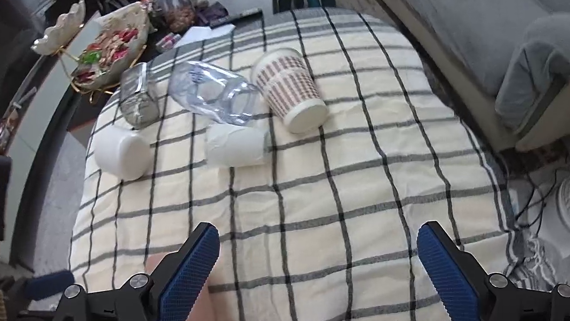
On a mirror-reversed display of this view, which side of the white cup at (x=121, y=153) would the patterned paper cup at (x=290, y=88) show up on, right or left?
Left
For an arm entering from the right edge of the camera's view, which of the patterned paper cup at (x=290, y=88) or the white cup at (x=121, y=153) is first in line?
The patterned paper cup
